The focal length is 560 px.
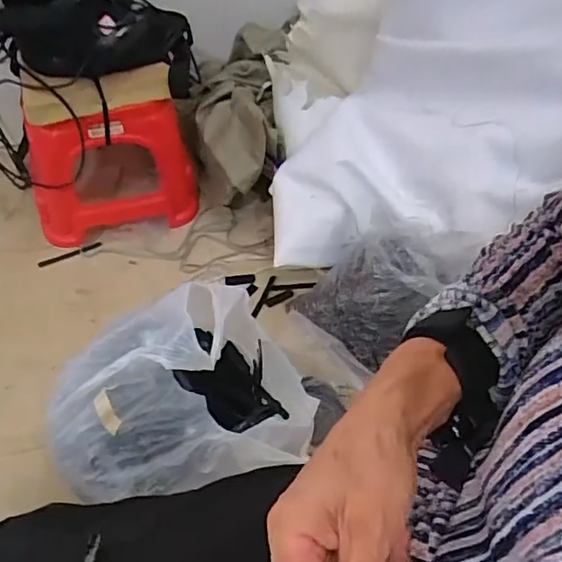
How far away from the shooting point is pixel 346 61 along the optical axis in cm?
118.5

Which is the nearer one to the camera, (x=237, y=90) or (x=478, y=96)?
(x=478, y=96)

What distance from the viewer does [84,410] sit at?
2.088ft

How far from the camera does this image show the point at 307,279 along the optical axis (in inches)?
41.86

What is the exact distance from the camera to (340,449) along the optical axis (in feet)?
0.857

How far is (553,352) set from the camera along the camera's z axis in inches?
9.58

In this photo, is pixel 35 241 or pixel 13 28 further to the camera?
pixel 35 241

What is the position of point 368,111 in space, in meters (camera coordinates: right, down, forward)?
(0.154, -0.303, 1.036)

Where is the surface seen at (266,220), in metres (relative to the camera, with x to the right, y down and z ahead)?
(-0.033, -0.125, 1.176)

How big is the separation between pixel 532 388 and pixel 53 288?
94.0cm

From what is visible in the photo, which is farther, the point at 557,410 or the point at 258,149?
the point at 258,149

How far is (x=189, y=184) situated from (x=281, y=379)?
1.672 feet

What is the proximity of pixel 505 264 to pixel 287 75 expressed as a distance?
0.929 m

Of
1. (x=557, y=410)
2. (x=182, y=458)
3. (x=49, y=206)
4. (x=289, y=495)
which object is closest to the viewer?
(x=557, y=410)

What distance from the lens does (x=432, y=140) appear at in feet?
3.156

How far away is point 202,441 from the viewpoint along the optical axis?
64.1 centimetres

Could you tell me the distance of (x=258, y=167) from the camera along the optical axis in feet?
3.519

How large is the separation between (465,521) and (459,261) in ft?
1.869

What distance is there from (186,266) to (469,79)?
1.919 feet

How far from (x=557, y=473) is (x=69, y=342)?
2.862 ft

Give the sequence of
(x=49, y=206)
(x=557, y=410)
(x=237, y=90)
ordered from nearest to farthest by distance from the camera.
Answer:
(x=557, y=410) < (x=49, y=206) < (x=237, y=90)

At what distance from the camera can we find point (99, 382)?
24.98 inches

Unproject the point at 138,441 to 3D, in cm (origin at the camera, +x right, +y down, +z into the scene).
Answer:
(-16.9, 18.9, 64.0)
